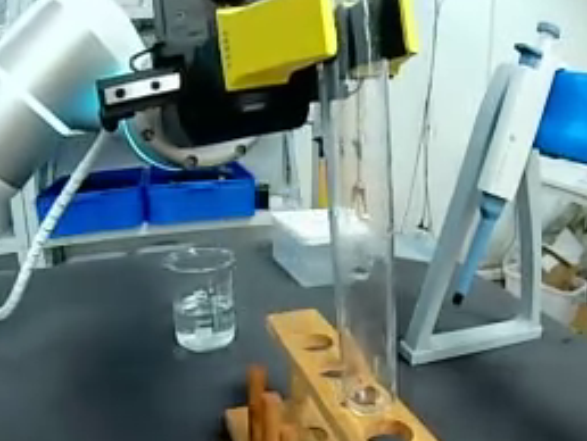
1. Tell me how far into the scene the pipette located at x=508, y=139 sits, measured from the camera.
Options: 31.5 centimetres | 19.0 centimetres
31.5 centimetres
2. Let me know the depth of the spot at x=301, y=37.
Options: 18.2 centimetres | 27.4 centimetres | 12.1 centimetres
12.1 centimetres
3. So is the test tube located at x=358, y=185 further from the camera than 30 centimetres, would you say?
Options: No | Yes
No
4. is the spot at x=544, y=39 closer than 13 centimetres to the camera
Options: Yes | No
No
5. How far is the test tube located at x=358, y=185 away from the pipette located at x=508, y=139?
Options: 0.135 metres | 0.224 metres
0.224 metres
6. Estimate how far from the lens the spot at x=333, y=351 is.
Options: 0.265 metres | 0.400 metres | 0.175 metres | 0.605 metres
0.265 metres
